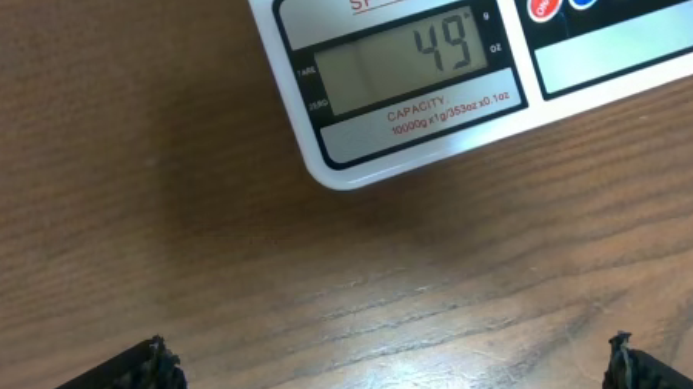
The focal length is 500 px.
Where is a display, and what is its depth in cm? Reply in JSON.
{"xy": [428, 51], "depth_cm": 15.4}
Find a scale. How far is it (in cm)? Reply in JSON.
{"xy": [451, 33], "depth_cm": 15.4}
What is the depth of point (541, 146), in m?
0.176
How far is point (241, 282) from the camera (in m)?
0.162
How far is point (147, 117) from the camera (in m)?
0.161
